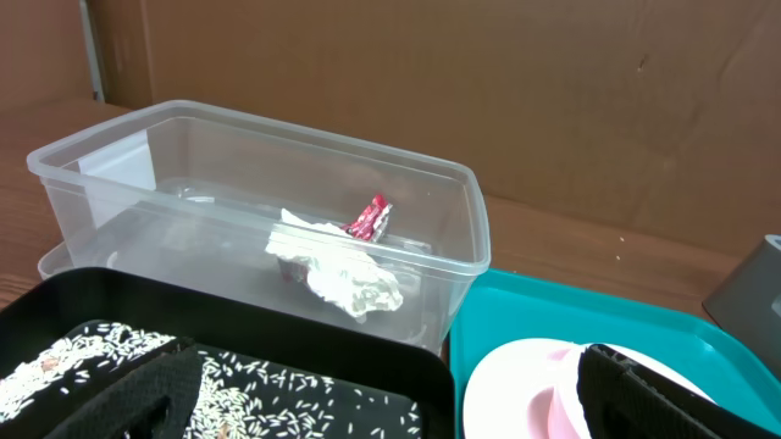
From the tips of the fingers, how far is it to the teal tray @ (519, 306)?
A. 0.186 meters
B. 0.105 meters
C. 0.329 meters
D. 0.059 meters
C
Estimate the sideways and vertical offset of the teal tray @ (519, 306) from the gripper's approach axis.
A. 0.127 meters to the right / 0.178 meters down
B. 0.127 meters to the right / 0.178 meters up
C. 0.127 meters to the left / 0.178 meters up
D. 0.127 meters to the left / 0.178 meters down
A
